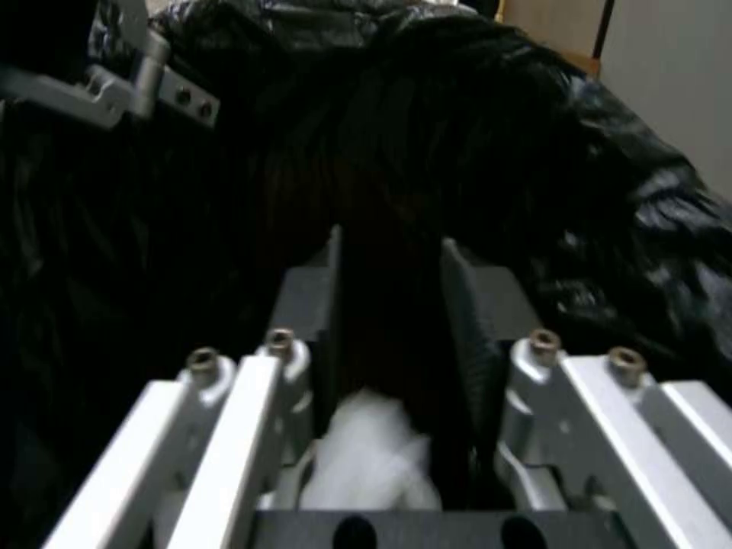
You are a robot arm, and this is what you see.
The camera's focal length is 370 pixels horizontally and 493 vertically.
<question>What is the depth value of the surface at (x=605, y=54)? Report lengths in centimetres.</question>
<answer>107.5 centimetres.</answer>
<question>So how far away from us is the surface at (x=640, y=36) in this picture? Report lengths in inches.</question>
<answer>39.5 inches.</answer>
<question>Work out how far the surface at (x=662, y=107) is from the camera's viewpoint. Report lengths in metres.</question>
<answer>0.991 metres.</answer>
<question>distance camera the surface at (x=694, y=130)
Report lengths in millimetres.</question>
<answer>948 millimetres.</answer>
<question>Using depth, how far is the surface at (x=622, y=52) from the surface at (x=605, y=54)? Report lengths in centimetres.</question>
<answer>4.6 centimetres.</answer>
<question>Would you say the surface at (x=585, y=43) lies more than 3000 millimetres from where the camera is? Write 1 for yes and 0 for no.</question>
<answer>0</answer>
